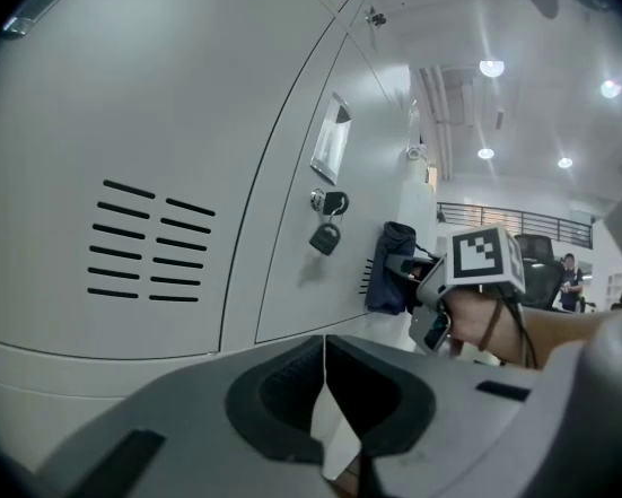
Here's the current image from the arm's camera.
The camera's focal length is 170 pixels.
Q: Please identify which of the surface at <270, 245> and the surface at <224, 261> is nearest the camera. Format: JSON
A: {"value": "surface at <224, 261>"}
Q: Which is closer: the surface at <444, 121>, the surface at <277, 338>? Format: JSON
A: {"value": "surface at <277, 338>"}
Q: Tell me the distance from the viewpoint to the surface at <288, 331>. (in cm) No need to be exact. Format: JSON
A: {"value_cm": 16}
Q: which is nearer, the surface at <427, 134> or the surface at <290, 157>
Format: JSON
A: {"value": "surface at <290, 157>"}
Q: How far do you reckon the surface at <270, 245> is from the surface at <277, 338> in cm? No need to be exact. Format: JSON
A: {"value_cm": 9}
